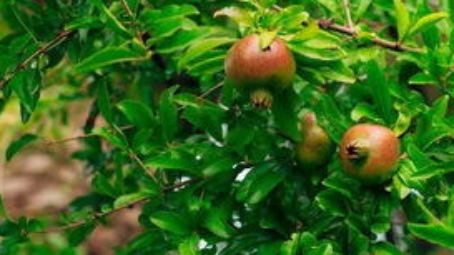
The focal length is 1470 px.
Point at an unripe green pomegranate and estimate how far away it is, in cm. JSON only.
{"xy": [260, 69], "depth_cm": 127.3}
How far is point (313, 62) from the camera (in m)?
1.332
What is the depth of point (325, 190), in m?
1.344
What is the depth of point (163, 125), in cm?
139.5
